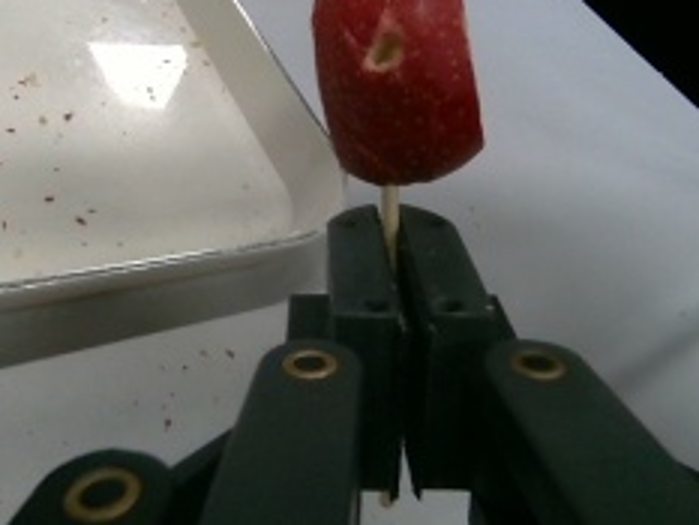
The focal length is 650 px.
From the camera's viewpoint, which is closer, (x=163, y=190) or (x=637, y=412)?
(x=163, y=190)

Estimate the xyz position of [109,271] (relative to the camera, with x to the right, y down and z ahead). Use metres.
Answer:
(-0.045, 0.002, 0.121)

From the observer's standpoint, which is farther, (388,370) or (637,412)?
(637,412)

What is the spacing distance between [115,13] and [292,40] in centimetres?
6.9

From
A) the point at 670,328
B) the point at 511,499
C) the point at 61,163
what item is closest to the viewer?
the point at 511,499

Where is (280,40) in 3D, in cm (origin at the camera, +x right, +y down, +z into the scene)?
(-2.6, -8.3, 23.9)

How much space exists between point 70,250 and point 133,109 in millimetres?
52

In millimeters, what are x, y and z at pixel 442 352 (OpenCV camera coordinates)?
(10, 10, 74)

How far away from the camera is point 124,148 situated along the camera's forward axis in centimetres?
16.3

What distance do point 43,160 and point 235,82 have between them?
6.9cm

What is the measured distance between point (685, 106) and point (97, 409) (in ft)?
1.32

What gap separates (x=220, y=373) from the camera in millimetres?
141

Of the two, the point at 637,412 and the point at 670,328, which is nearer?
the point at 637,412

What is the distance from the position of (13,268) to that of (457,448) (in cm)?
9.8

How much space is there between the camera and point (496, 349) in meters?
0.07

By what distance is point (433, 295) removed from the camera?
0.258 ft

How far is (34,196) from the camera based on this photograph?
142mm

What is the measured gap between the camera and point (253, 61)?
0.19 metres

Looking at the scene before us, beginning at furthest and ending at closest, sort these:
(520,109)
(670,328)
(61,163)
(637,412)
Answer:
(520,109), (670,328), (637,412), (61,163)

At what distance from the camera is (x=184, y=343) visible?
0.464 feet

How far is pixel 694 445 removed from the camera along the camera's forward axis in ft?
0.66

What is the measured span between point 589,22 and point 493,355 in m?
0.42

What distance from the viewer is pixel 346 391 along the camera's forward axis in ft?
0.22
